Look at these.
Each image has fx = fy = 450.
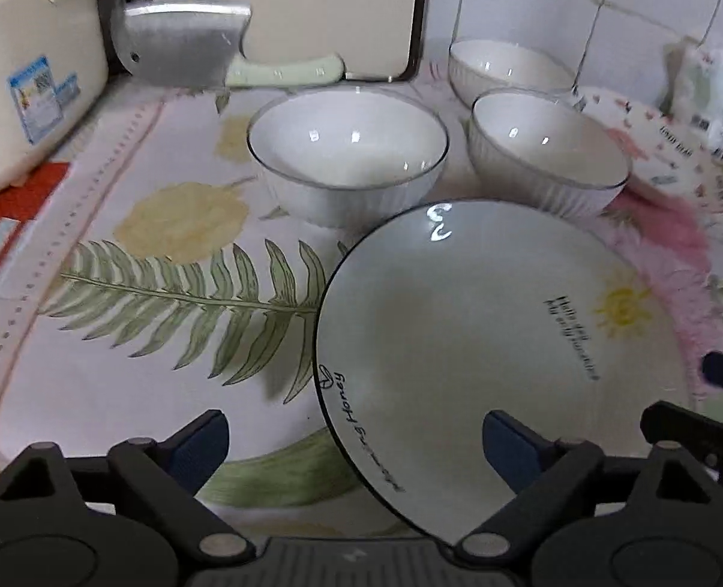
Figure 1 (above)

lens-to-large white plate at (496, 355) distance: 23 centimeters.
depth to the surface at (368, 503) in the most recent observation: 18 centimeters.
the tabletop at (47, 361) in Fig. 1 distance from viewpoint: 21 centimeters.
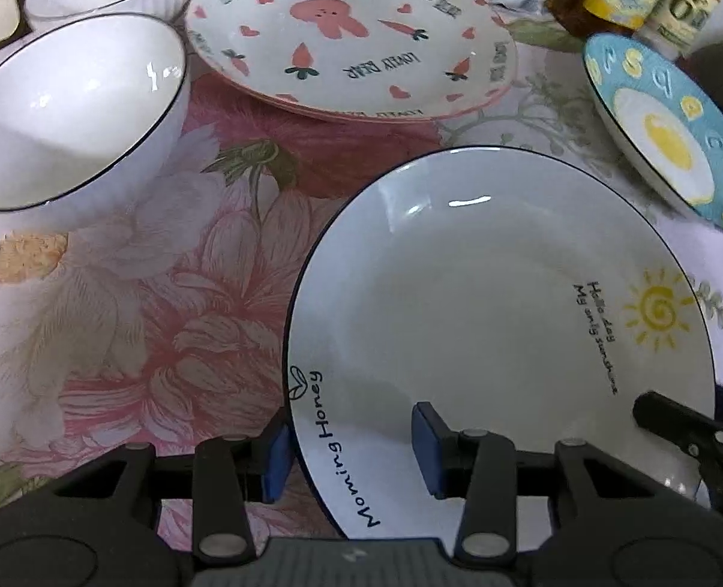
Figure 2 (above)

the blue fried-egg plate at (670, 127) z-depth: 29 centimeters.
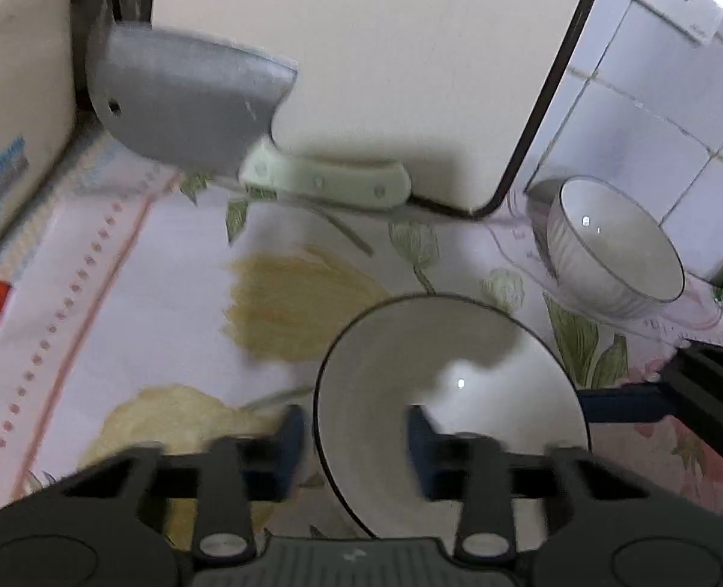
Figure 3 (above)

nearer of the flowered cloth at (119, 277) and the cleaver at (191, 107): The flowered cloth.
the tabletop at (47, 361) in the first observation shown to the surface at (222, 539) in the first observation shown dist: 22 centimeters.
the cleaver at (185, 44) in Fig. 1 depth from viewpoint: 37 centimeters.
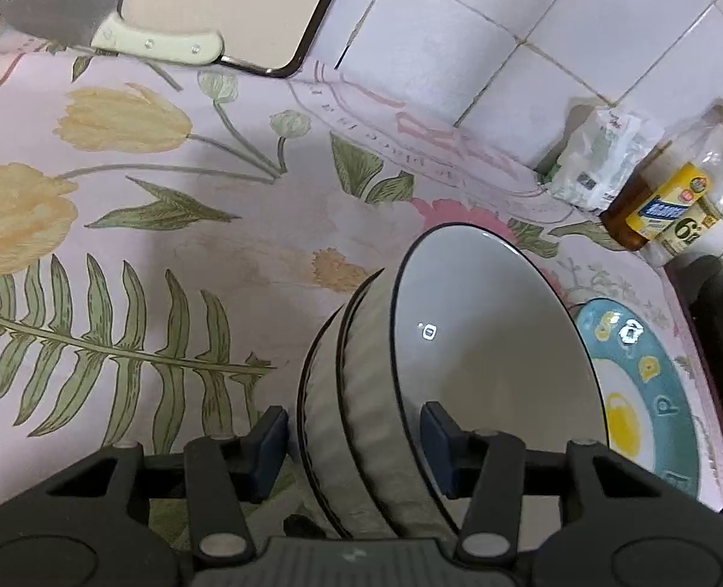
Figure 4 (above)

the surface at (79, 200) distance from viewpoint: 22 centimeters.
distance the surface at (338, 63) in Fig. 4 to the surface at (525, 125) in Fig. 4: 23 centimeters.
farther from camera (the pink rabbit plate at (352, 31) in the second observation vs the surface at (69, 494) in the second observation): The pink rabbit plate at (352, 31) in the second observation.
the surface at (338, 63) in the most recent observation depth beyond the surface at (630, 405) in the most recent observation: 10 centimeters.
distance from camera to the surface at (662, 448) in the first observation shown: 8 centimeters.
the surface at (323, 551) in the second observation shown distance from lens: 6 centimeters.
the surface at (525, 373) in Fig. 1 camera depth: 23 centimeters.
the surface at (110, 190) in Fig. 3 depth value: 26 centimeters.
